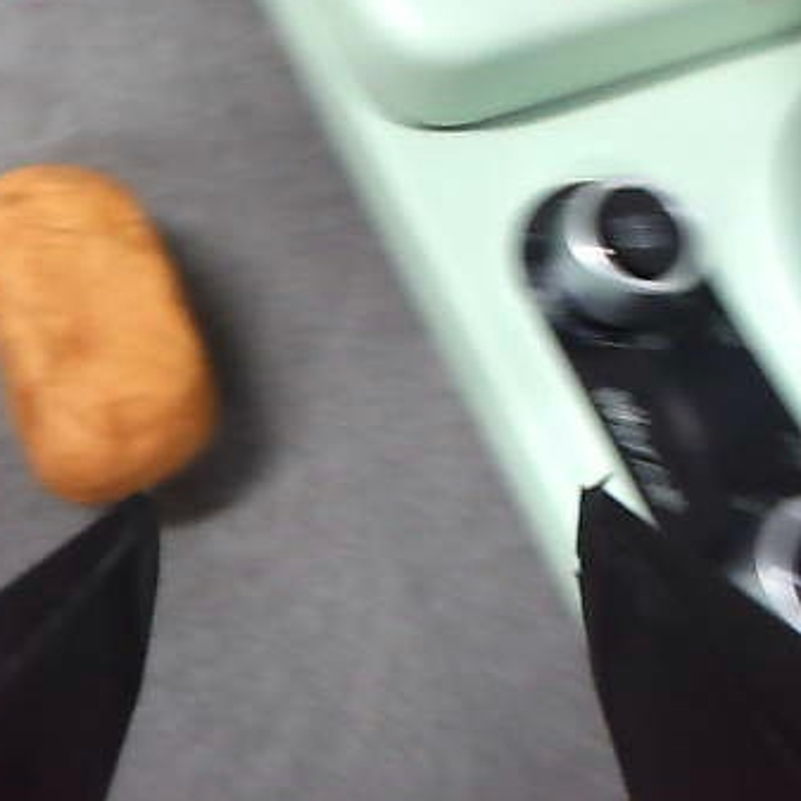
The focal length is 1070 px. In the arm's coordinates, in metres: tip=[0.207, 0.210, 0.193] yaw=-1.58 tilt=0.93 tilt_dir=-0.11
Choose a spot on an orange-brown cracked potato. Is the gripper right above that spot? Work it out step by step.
Orange-brown cracked potato: pixel (82, 331)
Going straight down, the gripper lands at: (266, 739)
Gap right in the picture: about -0.054 m
Gap up in the picture: about 0.083 m
Picture right, in the arm's axes = (cos(yaw), sin(yaw)) = (cos(-1.58), sin(-1.58)) = (-0.009, -1.000)
Picture up, in the arm's axes = (-sin(yaw), cos(yaw)) = (1.000, -0.009)
Move = gap right * picture right + gap up * picture up = -0.054 * (-0.009, -1.000) + 0.083 * (1.000, -0.009) = (0.083, 0.053) m
New position = tip + move = (0.207, 0.210) + (0.083, 0.053) = (0.290, 0.263) m
Distance to move = sqrt(0.083^2 + 0.053^2) = 0.098 m
Lined up (within 0.02 m)? 0.098 >= 0.02, so no
